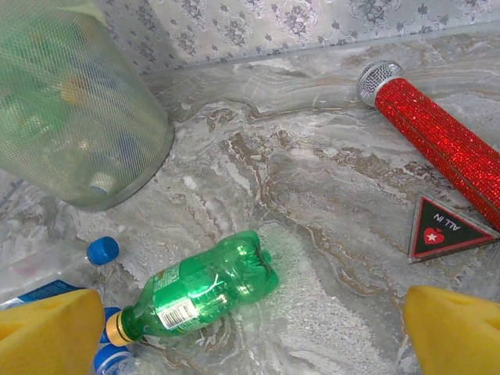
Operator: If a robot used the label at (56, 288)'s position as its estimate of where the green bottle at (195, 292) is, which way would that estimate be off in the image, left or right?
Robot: left
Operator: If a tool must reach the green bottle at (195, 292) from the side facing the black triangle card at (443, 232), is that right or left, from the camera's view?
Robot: right
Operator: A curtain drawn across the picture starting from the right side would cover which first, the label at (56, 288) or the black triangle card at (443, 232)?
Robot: the black triangle card
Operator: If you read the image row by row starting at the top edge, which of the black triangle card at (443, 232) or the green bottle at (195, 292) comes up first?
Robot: the black triangle card
